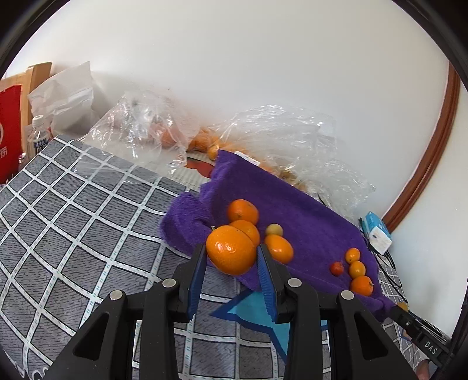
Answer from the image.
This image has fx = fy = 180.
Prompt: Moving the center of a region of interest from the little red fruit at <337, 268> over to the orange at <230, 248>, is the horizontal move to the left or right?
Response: Left.

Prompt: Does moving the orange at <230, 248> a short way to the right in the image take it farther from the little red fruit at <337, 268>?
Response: No.

